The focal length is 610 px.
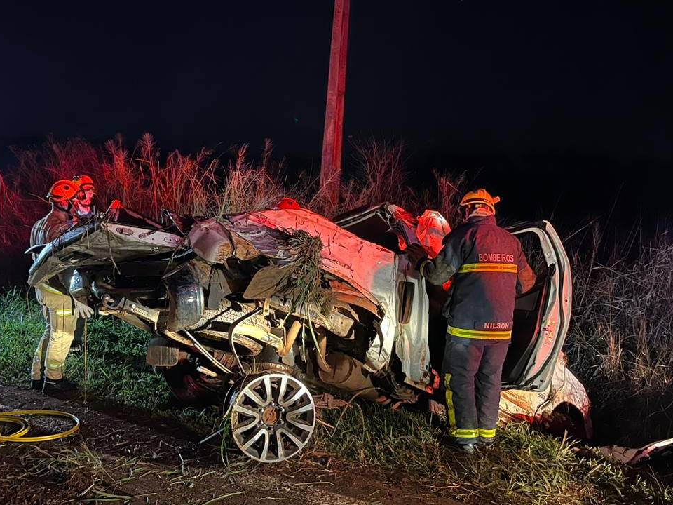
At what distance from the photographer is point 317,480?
12.7 feet

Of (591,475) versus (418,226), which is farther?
(418,226)

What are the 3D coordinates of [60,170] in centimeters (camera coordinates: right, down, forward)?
(-489, -146, 1049)

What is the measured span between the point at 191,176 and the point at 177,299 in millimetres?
5200

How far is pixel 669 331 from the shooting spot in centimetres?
594

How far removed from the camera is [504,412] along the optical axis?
4779mm

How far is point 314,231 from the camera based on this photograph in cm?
418

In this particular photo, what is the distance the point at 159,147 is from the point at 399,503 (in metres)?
7.61

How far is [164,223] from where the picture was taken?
399 centimetres

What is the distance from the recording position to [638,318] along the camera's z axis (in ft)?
20.4

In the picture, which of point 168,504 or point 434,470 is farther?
point 434,470

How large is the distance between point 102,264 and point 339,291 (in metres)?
1.69

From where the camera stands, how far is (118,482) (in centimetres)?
366

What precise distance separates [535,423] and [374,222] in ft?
6.63

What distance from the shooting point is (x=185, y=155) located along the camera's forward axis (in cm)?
942

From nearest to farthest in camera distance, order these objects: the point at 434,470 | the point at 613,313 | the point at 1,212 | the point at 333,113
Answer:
the point at 434,470, the point at 613,313, the point at 333,113, the point at 1,212

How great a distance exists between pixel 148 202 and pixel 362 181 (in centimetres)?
329

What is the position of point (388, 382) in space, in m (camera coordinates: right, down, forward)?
(0.38, 0.95, 4.48)

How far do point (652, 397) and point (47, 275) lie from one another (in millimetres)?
5107

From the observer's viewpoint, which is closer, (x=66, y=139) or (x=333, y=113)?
(x=333, y=113)

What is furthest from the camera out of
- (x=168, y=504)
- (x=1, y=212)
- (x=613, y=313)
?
(x=1, y=212)

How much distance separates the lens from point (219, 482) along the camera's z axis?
12.3 ft

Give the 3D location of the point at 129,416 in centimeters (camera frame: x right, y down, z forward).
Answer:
(-170, 135, 488)
